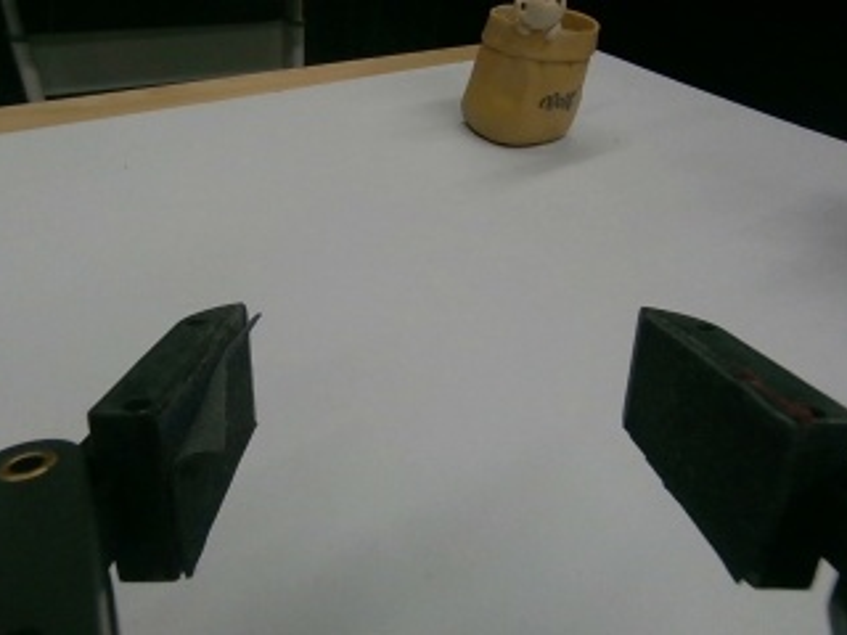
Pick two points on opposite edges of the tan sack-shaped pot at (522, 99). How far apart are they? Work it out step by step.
Actual span ~ 7.6 cm
Opposite edges: (477, 59), (581, 91)
Span in pixels = sqrt((581 - 477)**2 + (91 - 59)**2) = 109 px
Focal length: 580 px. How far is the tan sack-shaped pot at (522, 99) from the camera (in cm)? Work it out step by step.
Depth = focal length * actual span / span in pixels = 580 * 7.6 / 109 = 40.4 cm
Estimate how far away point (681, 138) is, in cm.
45.9
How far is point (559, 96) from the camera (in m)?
0.394
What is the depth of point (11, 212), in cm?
29.0
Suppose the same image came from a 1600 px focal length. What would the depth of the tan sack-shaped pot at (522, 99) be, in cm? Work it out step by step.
Depth = focal length * actual span / span in pixels = 1600 * 7.6 / 109 = 111.6 cm
